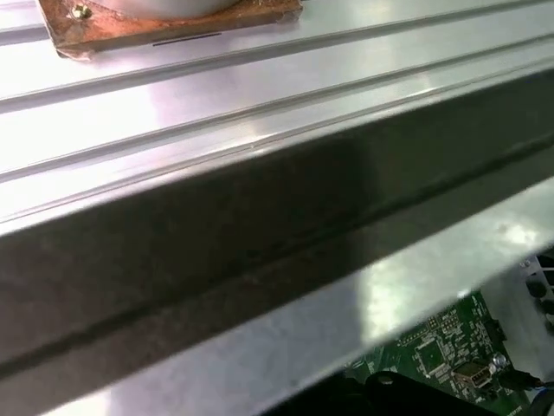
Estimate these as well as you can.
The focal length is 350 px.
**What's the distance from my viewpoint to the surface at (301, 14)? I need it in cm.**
24.5 cm

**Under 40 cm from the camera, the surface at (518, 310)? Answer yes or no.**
Yes

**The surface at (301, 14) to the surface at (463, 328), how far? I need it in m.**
0.235 m

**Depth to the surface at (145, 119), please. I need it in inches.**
7.9 in

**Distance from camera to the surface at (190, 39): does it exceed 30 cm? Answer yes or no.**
No

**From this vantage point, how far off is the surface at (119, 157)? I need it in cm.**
19.4 cm

